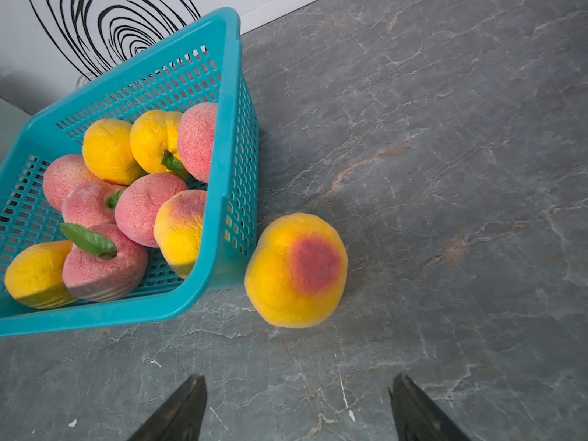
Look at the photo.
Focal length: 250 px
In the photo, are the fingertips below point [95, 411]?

no

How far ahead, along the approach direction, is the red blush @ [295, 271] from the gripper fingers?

0.060 m

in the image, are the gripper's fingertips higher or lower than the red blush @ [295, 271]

lower

